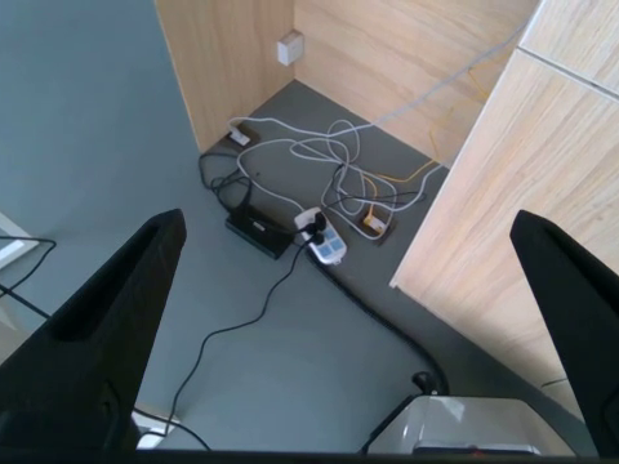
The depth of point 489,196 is 70.7 cm.
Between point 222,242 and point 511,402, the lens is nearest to point 511,402.
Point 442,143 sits 126.8 cm from the camera.
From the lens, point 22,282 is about 110.7 cm away.
